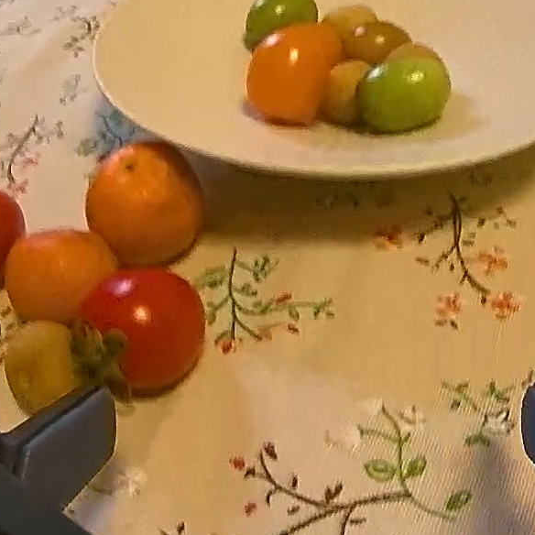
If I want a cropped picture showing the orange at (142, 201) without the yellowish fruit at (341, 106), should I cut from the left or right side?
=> right
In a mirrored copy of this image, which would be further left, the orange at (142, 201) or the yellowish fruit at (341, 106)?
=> the yellowish fruit
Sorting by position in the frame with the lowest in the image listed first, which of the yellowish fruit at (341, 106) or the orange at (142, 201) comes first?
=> the orange
